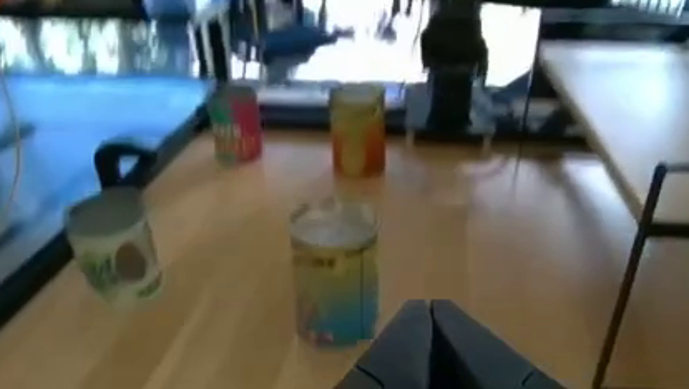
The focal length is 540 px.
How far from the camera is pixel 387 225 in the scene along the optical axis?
1.892 feet

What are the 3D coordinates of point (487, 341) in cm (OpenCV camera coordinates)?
(2.3, 2.3, 8.3)

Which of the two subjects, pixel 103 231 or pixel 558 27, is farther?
pixel 558 27

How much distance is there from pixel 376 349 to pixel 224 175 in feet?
2.078

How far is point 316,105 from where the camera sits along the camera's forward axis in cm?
87.0

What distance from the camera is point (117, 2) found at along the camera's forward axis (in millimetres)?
2148

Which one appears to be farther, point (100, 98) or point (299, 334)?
point (100, 98)

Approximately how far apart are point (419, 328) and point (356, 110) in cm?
56.3

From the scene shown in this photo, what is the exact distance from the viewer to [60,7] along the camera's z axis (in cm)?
217.9

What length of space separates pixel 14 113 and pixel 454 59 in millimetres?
3378

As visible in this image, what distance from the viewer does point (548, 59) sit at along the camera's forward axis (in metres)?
0.593

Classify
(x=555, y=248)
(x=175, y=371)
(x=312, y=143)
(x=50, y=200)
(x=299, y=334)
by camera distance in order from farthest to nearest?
1. (x=50, y=200)
2. (x=312, y=143)
3. (x=555, y=248)
4. (x=299, y=334)
5. (x=175, y=371)

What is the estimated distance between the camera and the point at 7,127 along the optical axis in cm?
332.6

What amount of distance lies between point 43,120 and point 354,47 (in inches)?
77.12

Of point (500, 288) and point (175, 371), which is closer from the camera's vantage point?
point (175, 371)

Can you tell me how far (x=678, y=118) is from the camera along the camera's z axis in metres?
0.431

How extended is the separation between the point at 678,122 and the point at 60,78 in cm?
428.0

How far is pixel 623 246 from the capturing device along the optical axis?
1.732ft

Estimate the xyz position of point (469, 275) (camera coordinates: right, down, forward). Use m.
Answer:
(0.117, 0.076, 0.495)

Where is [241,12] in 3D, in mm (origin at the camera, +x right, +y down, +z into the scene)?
(-517, -917, 2821)

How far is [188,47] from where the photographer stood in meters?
3.699

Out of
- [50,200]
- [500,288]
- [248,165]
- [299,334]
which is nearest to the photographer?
[299,334]

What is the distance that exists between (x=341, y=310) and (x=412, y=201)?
247mm
